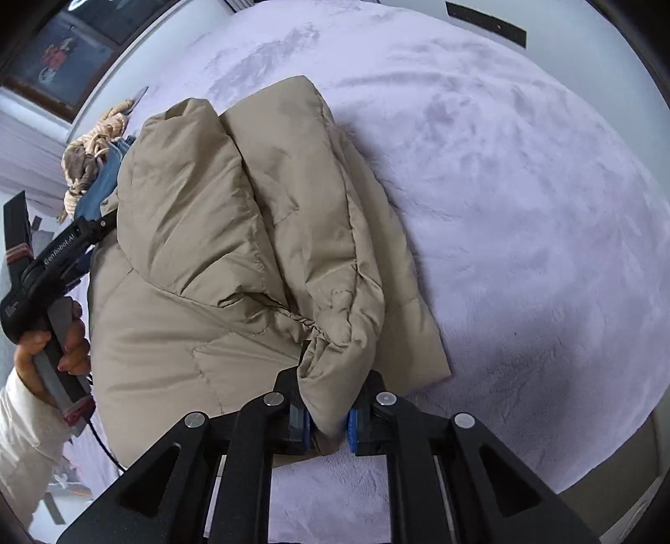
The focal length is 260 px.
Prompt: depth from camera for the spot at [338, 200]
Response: 11.1 cm

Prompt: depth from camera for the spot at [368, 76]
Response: 20.8 cm

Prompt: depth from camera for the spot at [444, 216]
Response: 15.0 cm

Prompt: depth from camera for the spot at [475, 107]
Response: 15.2 cm

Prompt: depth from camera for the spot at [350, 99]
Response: 21.2 cm

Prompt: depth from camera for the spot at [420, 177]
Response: 16.3 cm

